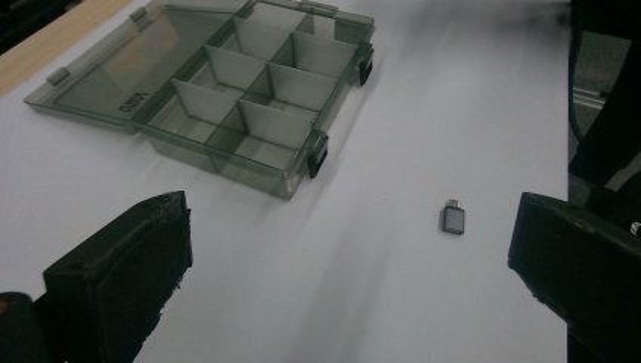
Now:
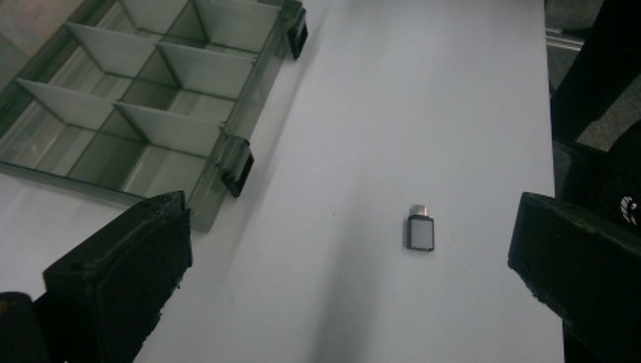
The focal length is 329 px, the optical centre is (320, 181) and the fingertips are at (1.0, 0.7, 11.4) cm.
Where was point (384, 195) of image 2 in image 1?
[426, 190]
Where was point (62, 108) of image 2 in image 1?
[191, 102]
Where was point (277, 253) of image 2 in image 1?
[340, 222]
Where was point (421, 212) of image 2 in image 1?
[455, 204]
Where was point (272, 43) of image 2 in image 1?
[349, 71]
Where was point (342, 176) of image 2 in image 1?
[393, 172]
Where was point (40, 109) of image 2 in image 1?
[176, 102]
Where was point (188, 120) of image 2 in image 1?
[288, 115]
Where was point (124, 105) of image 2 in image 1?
[244, 101]
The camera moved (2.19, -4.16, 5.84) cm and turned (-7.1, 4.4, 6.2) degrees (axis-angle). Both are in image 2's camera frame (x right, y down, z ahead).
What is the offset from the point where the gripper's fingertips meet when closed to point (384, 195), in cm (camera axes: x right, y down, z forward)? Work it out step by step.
In image 1: (426, 190)
Lens distortion: small
With the camera's turn undone = (426, 190) rotated by (7.1, -4.4, -6.2) degrees = (397, 139)
Disparity in y = 139 − 195 = -56 px
Pixels from centre = 139 − 181 = -42 px
Depth = (focal length × move down − pixels from centre × move ahead) / disparity = (329 × (-4.16) − (-42) × 5.84) / (-56) = (-1368.64 − (-245.28)) / (-56) = -1123.36 / (-56) = 20.1 cm
Right of the camera = (x − centre x) × depth / focal length = (384 − 320) × 20.1 / 329 = 3.9 cm
Down from the camera = (y − centre y) × depth / focal length = (195 − 181) × 20.1 / 329 = 0.9 cm
From the fingertips = (right, down, depth) − fingertips = (3.9, 0.9, 20.1) − (1.0, 0.7, 11.4) = (2.9, 0.2, 8.7) cm
Is that point where the fingertips would close? no
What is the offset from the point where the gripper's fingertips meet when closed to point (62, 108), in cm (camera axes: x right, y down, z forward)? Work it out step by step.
In image 1: (191, 102)
Lens distortion: small
With the camera's turn undone = (191, 102) rotated by (7.1, -4.4, -6.2) degrees = (145, 71)
Disparity in x = 145 − 62 = 83 px
Pixels from centre = 145 − 320 = -175 px
Depth = (focal length × move right − pixels from centre × move ahead) / disparity = (329 × 2.19 − (-175) × 5.84) / 83 = (720.51 − (-1022)) / 83 = 1742.51 / 83 = 21.0 cm
Right of the camera ≈ -16.7 cm
Down from the camera ≈ -4.8 cm
From the fingertips = (right, down, depth) − fingertips = (-16.7, -4.8, 21.0) − (1.0, 0.7, 11.4) = (-17.7, -5.5, 9.6) cm
Is that point where the fingertips would close? no
